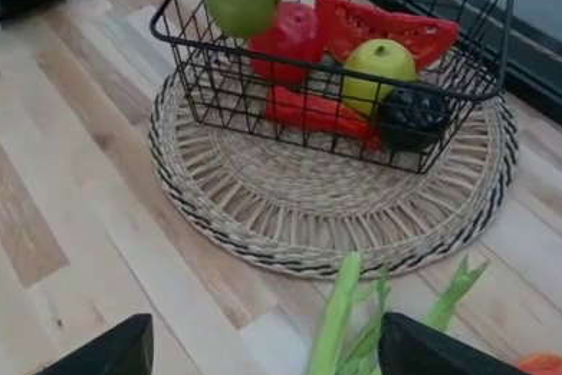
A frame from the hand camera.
1. Is the aubergine leftward or rightward of the gripper?
From what I can see, right.
2. can u tell if the red pepper seen at (303, 109) is left or right of gripper
Right, that's it.
3. How far must the end effector move forward until its tips are level with the red pepper seen at (303, 109)? (Unit: centimetres)
38.2 cm forward.
4. How deep is the aubergine relative to the fingertips, in the gripper's pointing direction? (Unit: centimetres)
Something like 33.3 cm.
